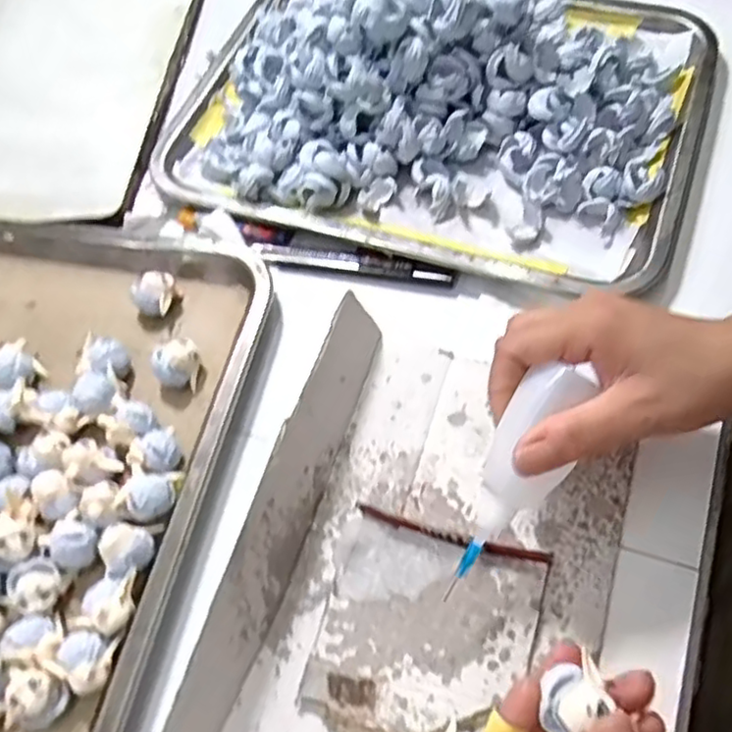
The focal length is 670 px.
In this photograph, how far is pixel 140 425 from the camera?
1.208 ft

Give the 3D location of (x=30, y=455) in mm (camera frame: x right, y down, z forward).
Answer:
(-178, 48, 369)

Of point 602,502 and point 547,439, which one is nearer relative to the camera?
point 547,439

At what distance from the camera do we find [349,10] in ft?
1.43

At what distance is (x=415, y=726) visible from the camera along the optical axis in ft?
0.96

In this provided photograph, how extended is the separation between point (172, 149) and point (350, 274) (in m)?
0.16

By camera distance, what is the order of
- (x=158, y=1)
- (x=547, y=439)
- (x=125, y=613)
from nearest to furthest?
(x=547, y=439) → (x=125, y=613) → (x=158, y=1)

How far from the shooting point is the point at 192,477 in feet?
1.15

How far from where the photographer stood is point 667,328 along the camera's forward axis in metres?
0.28

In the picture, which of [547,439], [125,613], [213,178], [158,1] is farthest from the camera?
[158,1]

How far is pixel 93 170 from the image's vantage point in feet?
1.59

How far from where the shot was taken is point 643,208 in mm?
405

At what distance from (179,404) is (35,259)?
15.7 cm

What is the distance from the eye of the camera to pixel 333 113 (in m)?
0.44

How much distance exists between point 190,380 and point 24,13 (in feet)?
1.31

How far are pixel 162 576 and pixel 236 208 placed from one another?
234mm

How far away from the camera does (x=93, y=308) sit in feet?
1.45

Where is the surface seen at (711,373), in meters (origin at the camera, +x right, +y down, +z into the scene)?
(0.143, 0.003, 0.268)

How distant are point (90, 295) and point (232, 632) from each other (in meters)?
0.25

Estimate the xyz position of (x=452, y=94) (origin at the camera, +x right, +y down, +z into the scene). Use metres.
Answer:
(0.056, -0.174, 0.435)

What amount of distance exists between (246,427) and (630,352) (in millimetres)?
212

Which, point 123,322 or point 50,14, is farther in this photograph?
point 50,14
